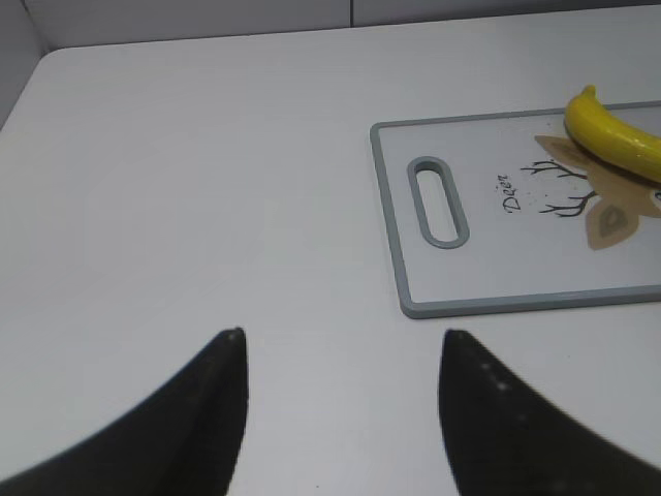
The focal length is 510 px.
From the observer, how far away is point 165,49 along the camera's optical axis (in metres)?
0.64

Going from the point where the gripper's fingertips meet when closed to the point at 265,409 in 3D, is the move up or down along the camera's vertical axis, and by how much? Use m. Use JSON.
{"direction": "down", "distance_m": 0.086}

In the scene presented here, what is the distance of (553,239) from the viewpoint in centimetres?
41.6

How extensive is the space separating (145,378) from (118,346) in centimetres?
3.6

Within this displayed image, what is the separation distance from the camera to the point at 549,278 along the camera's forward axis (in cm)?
39.3

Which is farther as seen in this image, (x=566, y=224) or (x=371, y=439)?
(x=566, y=224)

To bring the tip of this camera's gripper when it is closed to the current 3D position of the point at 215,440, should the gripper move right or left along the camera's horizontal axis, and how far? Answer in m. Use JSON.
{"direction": "left", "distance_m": 0.024}

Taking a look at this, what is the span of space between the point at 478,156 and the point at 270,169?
0.655 ft

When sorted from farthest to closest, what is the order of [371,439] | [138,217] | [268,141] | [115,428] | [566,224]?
1. [268,141]
2. [138,217]
3. [566,224]
4. [371,439]
5. [115,428]

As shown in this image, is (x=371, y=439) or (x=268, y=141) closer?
(x=371, y=439)

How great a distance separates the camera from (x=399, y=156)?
487 mm

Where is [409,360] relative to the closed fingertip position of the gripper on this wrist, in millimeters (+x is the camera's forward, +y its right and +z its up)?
(238, 52, -58)

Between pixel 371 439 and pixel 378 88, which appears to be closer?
pixel 371 439

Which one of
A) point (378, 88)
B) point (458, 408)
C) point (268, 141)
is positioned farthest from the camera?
point (378, 88)

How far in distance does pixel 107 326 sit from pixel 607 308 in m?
0.38

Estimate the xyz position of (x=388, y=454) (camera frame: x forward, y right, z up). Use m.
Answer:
(0.319, 0.035, -0.139)

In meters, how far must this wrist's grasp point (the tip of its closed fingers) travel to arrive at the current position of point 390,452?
0.23

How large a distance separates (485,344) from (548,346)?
44 mm

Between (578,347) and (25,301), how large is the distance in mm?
419

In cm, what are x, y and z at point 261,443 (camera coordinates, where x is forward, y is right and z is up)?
(32.5, -4.6, -13.5)

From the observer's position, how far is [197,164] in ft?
1.63

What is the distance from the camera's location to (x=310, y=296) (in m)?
0.40

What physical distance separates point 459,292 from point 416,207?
9.2 centimetres

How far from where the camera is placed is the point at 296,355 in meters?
0.36

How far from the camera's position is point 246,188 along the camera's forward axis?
0.47 m

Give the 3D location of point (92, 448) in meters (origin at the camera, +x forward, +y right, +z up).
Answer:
(0.071, -0.034, -0.030)

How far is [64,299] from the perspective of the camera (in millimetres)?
402
